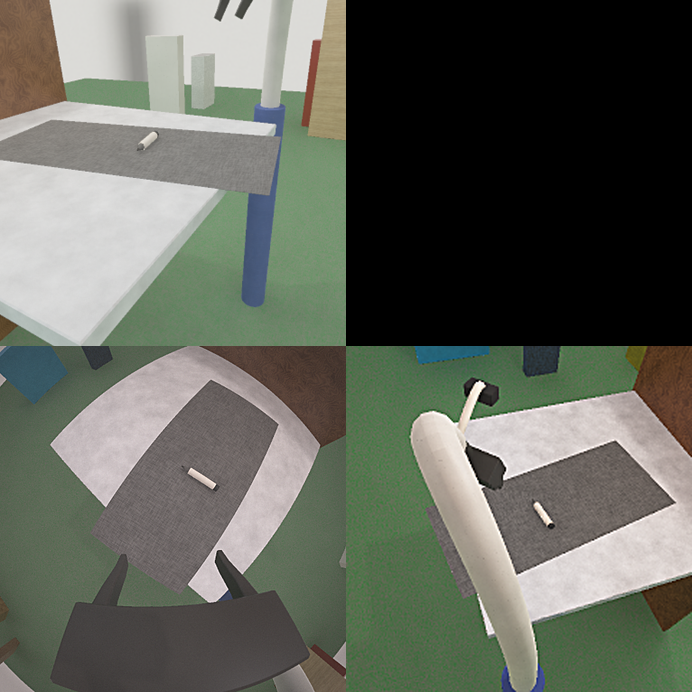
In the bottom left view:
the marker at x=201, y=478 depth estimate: 41 centimeters
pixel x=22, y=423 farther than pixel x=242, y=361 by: 73 centimeters
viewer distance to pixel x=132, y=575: 115 centimeters
